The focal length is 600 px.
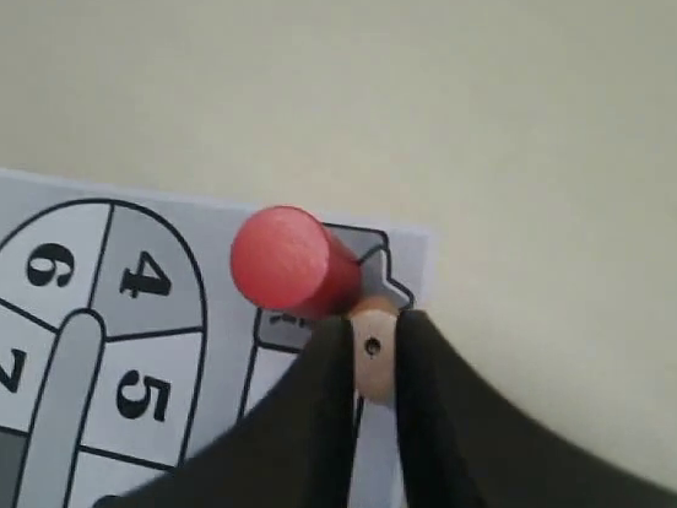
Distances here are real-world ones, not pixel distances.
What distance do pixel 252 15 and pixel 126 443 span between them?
194 millimetres

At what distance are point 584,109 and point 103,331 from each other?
0.220 metres

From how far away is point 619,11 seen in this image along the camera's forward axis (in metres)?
0.242

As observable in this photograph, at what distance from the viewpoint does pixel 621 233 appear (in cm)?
22.8

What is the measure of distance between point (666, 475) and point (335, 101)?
189 millimetres

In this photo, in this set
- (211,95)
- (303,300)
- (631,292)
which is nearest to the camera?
(303,300)

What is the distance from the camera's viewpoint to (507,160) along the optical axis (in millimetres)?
241

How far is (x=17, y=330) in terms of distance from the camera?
27.4 cm

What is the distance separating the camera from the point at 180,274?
0.860 feet

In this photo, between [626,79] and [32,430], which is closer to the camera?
[626,79]

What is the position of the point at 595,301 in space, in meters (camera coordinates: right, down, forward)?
(0.096, 0.017, 0.226)

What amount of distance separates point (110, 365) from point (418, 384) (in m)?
0.203

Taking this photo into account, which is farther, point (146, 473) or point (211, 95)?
point (211, 95)

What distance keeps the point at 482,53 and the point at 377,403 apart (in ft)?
0.489

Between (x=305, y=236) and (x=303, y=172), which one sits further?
(x=303, y=172)

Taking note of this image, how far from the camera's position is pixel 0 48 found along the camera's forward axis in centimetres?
30.2

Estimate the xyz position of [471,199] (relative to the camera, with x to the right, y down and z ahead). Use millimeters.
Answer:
(54, -22, 242)

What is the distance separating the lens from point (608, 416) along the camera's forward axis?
0.717 ft

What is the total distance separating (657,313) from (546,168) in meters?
0.067

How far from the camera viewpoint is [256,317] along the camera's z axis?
0.252 m

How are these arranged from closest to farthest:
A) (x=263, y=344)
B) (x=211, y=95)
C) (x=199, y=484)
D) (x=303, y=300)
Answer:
(x=199, y=484) → (x=303, y=300) → (x=263, y=344) → (x=211, y=95)

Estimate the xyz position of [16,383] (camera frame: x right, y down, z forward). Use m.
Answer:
(-0.139, 0.055, 0.269)

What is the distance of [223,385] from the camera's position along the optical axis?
25.0 centimetres
